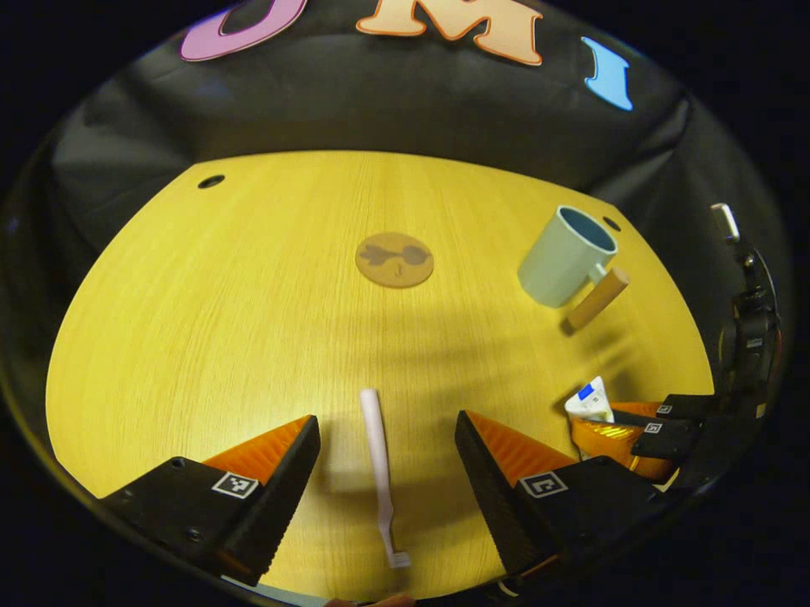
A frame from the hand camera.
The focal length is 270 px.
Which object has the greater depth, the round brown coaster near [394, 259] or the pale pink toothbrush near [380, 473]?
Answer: round brown coaster
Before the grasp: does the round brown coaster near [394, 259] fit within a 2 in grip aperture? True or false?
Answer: False.
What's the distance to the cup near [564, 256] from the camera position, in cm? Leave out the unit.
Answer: 20.6
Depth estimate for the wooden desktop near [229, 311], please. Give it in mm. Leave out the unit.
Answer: 227
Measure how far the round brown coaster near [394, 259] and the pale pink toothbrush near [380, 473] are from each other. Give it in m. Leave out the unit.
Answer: 0.227
